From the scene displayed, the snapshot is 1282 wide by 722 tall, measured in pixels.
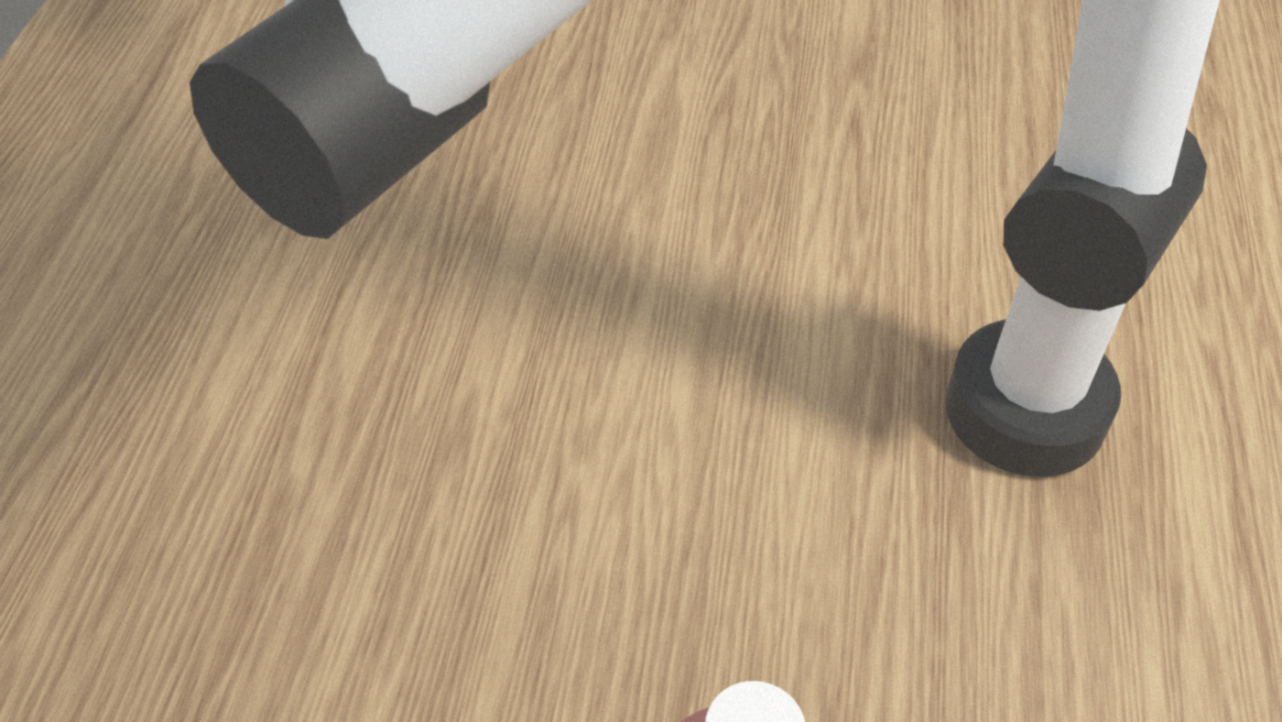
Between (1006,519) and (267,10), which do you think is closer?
(1006,519)

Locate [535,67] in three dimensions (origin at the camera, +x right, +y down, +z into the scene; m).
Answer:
(-0.071, -0.198, 0.877)

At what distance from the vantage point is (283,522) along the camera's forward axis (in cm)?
65.0

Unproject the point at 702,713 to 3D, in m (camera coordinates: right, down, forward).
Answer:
(0.021, 0.120, 0.444)

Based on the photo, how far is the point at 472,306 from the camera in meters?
0.741

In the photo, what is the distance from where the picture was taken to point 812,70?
0.877 m

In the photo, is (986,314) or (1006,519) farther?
(986,314)

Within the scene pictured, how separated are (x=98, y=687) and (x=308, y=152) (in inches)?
13.09

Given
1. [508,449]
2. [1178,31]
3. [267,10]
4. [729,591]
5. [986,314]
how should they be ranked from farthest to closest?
[267,10], [986,314], [508,449], [729,591], [1178,31]

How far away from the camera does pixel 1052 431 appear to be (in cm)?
64.4

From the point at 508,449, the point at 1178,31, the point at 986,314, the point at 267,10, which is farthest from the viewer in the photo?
the point at 267,10

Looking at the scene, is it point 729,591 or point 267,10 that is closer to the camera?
point 729,591

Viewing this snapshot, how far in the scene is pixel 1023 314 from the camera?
2.026 feet

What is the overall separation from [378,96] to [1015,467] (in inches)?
15.92

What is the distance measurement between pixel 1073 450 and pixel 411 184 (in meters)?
0.419

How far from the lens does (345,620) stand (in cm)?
61.5

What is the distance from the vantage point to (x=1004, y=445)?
25.72 inches

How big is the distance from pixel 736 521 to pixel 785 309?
14.6 cm

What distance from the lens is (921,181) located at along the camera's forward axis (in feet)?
2.650

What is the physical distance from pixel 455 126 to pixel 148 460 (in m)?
0.340

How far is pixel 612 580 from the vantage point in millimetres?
630

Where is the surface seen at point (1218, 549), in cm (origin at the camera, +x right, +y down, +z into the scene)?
(28.5, 9.3, 64.2)

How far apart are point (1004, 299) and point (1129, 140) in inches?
9.20
